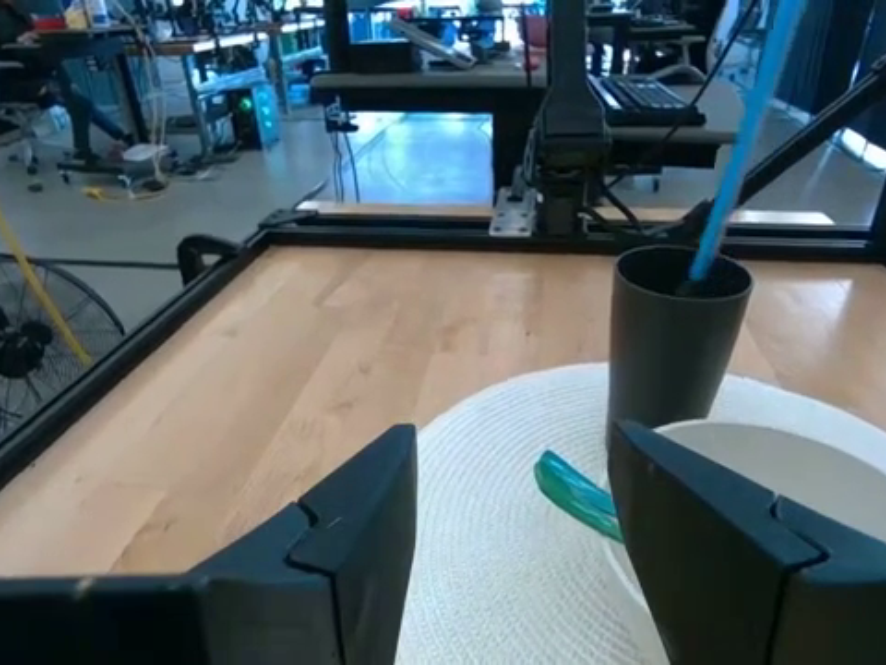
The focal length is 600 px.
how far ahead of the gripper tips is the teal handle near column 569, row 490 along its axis 0.118 metres.
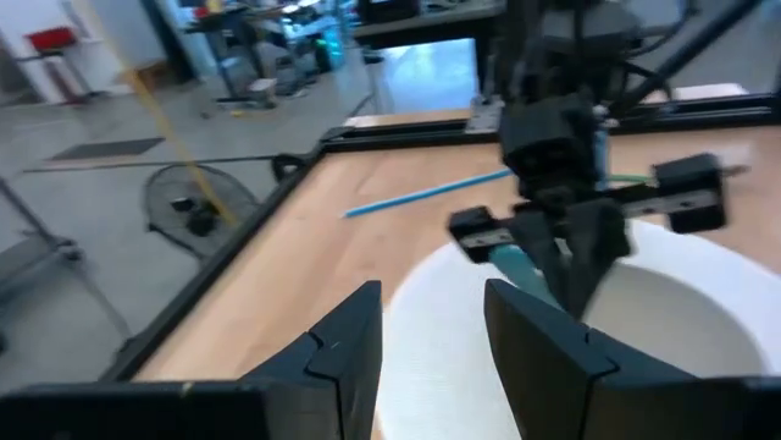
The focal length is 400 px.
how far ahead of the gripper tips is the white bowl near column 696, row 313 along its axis 0.138 metres.
